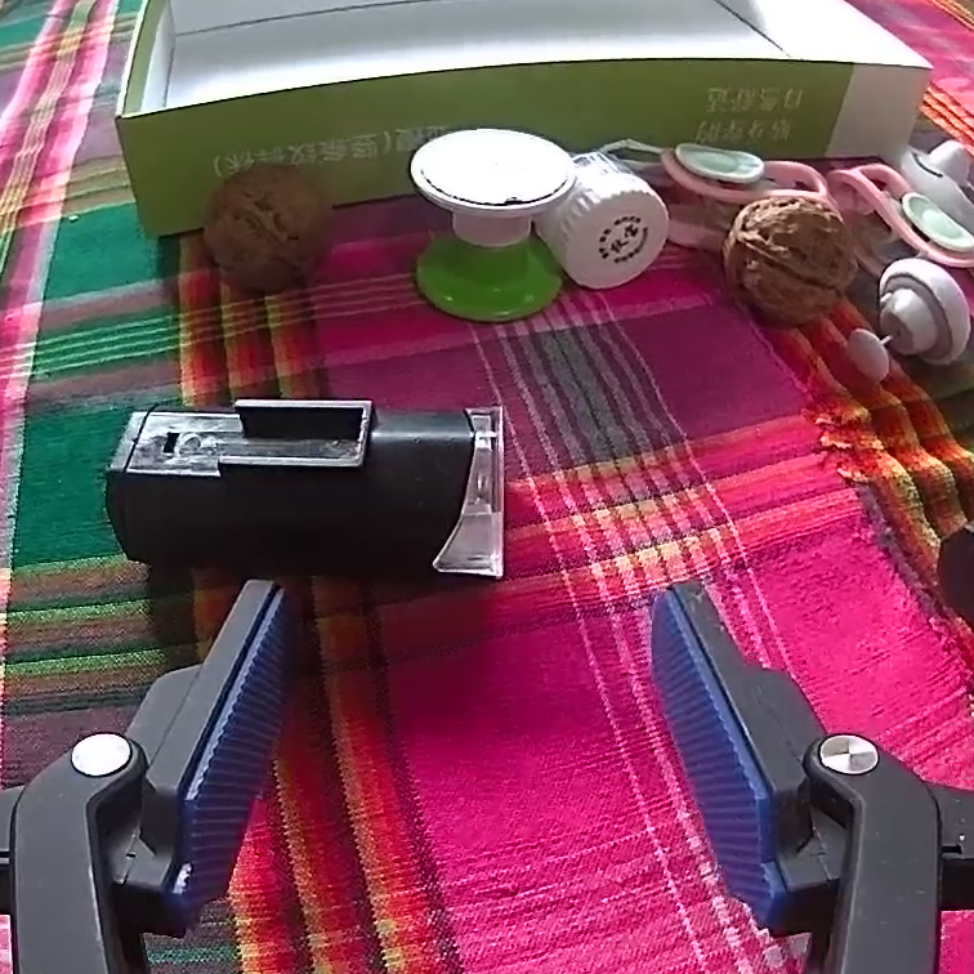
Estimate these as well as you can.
Which side of the image centre has room free of the black bike light seen at (309, 490), right or left? Right
Spin the picture a full turn in its own plane. Which side of the black bike light seen at (309, 490) is the white cap seen at (612, 232) on then, left or right? Right
